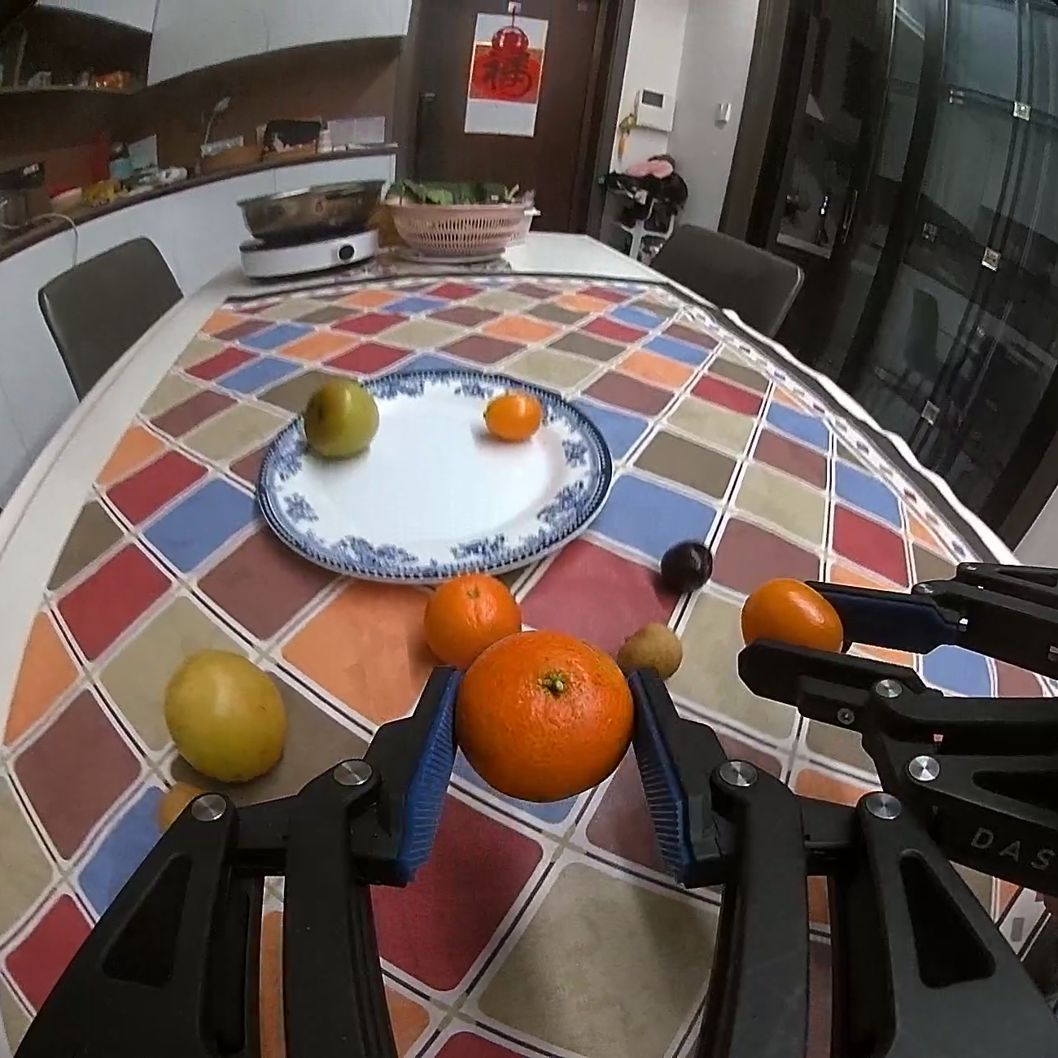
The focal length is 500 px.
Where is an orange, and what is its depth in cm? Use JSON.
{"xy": [543, 706], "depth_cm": 9.4}
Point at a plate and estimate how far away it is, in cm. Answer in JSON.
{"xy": [439, 501], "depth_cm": 27.6}
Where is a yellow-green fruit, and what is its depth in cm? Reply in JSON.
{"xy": [226, 721], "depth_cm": 13.6}
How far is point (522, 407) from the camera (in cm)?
31.5
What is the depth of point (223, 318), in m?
0.507
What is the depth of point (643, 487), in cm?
31.1
